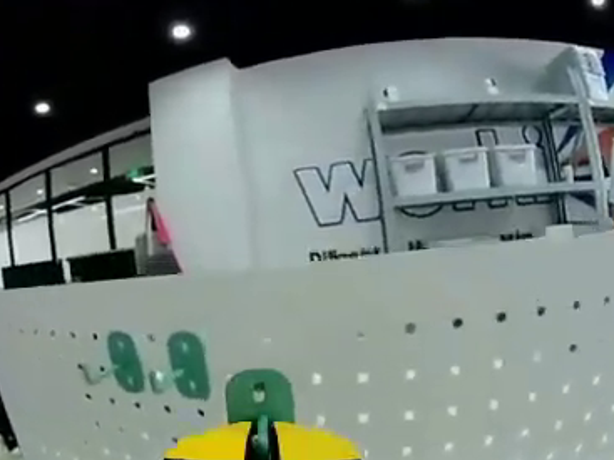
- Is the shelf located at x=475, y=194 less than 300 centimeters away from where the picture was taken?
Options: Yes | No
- Yes
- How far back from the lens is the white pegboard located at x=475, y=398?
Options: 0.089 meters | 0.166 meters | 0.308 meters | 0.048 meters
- 0.166 meters
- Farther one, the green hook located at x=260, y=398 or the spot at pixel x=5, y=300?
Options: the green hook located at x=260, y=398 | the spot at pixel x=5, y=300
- the spot at pixel x=5, y=300
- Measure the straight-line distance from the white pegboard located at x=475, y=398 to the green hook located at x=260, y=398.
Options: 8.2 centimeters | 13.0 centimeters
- 13.0 centimeters
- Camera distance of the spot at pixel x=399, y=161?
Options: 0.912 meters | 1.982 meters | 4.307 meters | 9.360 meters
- 1.982 meters
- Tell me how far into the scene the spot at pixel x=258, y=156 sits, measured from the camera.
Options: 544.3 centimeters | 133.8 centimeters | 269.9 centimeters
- 269.9 centimeters
